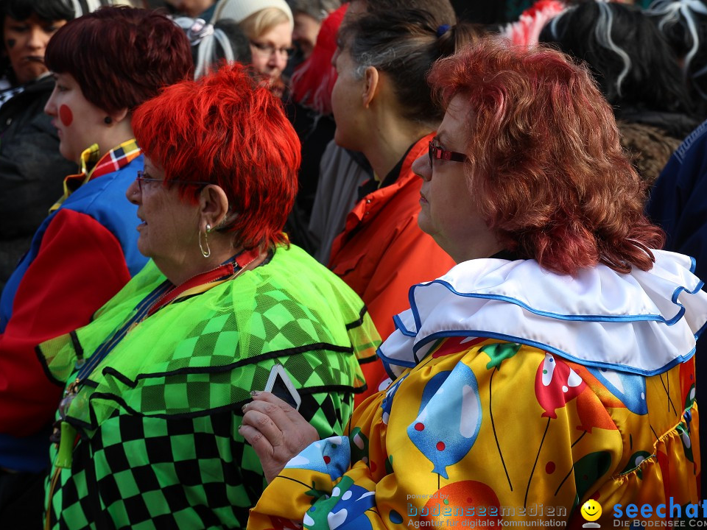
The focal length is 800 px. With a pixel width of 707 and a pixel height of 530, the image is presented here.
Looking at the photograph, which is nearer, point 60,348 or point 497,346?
point 497,346

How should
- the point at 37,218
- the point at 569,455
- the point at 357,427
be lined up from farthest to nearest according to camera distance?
the point at 37,218, the point at 357,427, the point at 569,455

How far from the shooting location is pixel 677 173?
7.67 feet

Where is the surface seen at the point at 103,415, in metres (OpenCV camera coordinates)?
(-0.61, 0.37, 1.96)

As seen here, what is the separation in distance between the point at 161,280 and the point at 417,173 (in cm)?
96

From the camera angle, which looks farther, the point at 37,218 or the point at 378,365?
the point at 37,218

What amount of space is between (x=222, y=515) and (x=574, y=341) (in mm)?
1002

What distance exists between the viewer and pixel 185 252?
219cm

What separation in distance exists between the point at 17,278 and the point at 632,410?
6.44ft

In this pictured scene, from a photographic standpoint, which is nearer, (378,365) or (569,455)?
(569,455)

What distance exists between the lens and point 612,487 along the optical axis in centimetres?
145

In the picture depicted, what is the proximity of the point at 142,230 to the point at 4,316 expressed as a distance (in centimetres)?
68

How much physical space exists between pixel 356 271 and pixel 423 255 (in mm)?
309

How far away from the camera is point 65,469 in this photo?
204cm

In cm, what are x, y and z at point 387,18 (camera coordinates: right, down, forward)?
(12, -89, 289)

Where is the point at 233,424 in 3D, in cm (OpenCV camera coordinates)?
(-28, 38, 190)

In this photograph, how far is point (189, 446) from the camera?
1911 millimetres

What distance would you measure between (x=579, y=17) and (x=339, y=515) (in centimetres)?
267

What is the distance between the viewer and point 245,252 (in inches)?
87.8

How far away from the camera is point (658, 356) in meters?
1.49

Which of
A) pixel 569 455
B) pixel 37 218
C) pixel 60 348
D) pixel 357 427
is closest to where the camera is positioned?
pixel 569 455

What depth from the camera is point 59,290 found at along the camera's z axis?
2388 millimetres

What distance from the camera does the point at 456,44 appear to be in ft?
8.98
